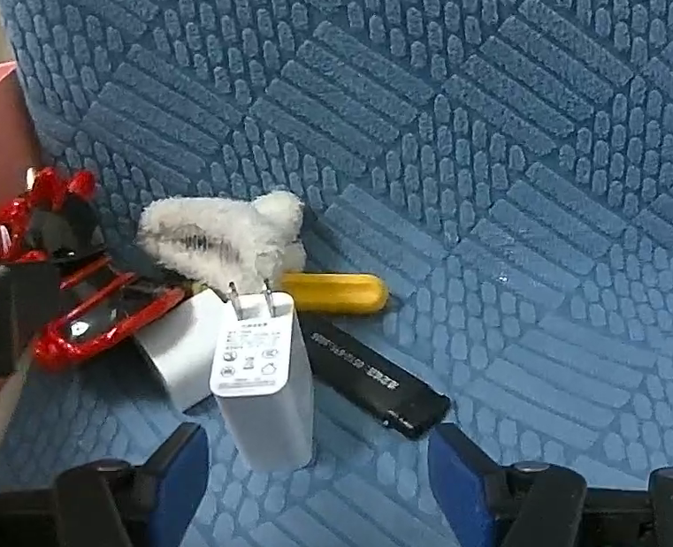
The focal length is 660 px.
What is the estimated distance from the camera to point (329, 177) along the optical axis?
1.012 ft

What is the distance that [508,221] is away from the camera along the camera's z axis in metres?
0.312

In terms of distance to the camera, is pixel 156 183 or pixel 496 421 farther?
pixel 156 183

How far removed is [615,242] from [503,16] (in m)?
0.131

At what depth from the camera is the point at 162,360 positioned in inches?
10.17

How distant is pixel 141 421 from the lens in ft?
0.880

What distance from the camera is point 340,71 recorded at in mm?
278

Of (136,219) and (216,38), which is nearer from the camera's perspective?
(216,38)

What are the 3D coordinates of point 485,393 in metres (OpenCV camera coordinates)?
(0.065, 0.052, 0.273)

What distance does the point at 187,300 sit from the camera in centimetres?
27.7

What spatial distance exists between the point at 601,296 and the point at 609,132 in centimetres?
8.1

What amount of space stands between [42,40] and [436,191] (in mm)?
203

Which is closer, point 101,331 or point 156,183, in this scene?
point 101,331

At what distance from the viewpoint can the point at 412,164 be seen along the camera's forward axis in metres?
0.302

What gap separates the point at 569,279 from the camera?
31.4 cm

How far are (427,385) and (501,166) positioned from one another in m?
0.111

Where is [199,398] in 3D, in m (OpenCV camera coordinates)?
(-0.058, 0.053, 0.269)

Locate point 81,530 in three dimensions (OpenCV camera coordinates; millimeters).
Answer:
(-32, 33, 73)

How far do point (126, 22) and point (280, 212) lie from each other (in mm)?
113

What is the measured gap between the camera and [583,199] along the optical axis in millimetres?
302

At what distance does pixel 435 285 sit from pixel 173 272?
12.8 cm
